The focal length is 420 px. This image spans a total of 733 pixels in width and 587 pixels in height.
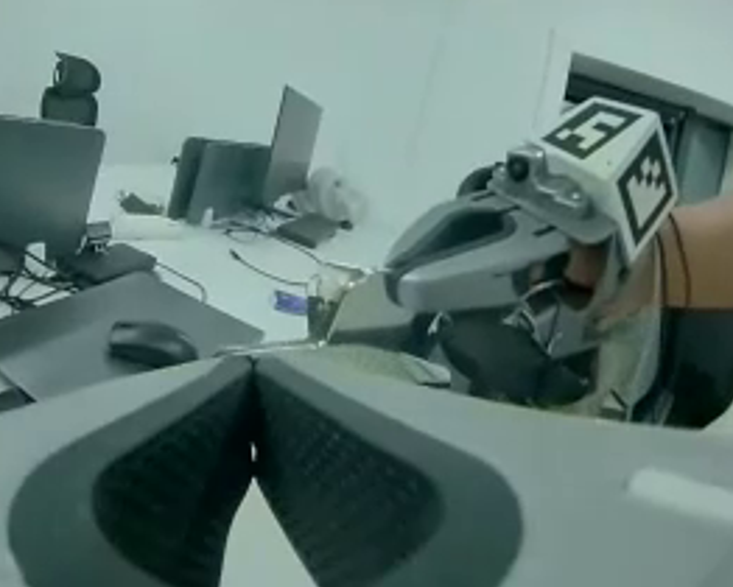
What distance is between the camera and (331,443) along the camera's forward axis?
86 millimetres

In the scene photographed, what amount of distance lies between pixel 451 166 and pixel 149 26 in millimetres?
1849

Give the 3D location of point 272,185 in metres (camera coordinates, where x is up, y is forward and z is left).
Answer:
(0.334, 1.285, 0.291)

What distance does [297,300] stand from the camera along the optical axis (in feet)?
2.88

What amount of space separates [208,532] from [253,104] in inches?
84.83

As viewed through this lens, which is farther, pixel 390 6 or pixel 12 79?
pixel 12 79

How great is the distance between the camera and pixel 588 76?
1986mm

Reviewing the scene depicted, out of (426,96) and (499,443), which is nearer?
(499,443)

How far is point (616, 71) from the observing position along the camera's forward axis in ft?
5.97

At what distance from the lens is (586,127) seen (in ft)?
0.85

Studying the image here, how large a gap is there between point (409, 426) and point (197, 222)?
113.6 cm

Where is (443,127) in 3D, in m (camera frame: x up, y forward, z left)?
(0.751, 1.898, -0.385)

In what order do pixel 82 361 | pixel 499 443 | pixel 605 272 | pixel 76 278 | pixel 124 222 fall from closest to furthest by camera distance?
pixel 499 443, pixel 605 272, pixel 82 361, pixel 76 278, pixel 124 222

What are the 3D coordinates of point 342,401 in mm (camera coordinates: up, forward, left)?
(-23, 92, 5)

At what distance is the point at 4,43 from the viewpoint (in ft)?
6.17

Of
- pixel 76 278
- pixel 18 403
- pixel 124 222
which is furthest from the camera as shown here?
pixel 124 222

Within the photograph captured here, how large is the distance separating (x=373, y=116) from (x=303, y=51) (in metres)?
0.49

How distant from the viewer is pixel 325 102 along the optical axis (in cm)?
190.1

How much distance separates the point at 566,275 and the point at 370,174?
1.81 m

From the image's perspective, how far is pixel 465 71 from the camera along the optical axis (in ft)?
5.95

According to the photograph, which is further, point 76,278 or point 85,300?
point 76,278

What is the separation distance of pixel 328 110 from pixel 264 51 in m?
0.47

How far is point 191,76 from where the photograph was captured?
1.90 metres
